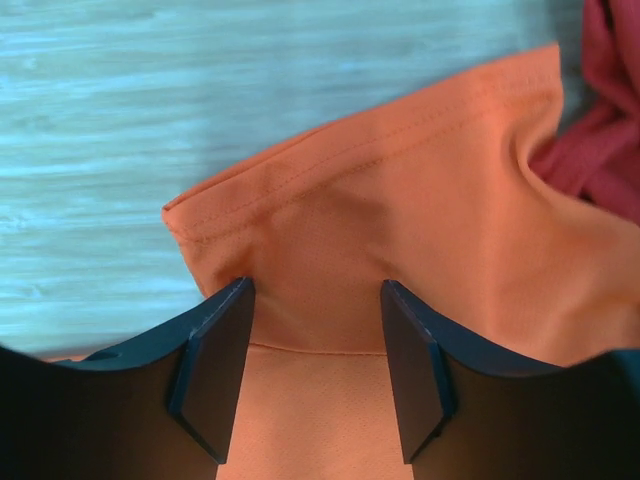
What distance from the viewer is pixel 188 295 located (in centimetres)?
15.6

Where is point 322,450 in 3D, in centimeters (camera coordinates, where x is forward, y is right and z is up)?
(15.6, 0.0, -8.4)

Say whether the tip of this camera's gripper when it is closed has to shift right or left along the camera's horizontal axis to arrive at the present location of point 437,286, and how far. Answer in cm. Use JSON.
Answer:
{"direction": "right", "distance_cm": 4.5}

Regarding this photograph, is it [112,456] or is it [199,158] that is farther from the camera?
[199,158]

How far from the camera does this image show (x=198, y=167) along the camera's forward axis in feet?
0.494

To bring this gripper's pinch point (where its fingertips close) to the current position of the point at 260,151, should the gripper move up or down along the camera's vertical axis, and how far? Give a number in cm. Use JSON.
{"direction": "up", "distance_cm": 5.1}

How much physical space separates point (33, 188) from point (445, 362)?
0.167 meters

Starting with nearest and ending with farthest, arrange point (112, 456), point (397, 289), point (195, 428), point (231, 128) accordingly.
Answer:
point (112, 456) → point (195, 428) → point (397, 289) → point (231, 128)

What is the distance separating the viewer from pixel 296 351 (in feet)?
0.503

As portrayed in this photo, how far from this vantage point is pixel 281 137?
5.81 inches

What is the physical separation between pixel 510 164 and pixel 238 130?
3.92 inches

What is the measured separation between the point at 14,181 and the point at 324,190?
4.93 inches

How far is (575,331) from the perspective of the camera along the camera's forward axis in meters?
0.144

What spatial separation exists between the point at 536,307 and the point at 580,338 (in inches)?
0.85

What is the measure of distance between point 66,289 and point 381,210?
0.131 metres

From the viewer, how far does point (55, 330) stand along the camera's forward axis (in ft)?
0.528

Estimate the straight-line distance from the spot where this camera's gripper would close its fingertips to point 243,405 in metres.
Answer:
0.057

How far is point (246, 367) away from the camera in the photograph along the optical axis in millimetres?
156

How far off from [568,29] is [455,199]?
7.3cm

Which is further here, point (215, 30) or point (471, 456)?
point (215, 30)

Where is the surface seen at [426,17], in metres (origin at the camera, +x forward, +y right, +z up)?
(0.140, 0.038, 0.080)

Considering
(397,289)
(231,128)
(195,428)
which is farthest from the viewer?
(231,128)

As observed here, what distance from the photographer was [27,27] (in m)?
0.149

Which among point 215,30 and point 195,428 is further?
point 215,30

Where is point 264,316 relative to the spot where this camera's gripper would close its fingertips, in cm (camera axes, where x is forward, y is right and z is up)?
(0.1, -1.9, -1.2)

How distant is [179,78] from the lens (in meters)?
0.148

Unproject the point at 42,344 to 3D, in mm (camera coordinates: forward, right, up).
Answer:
(162, -117, -44)
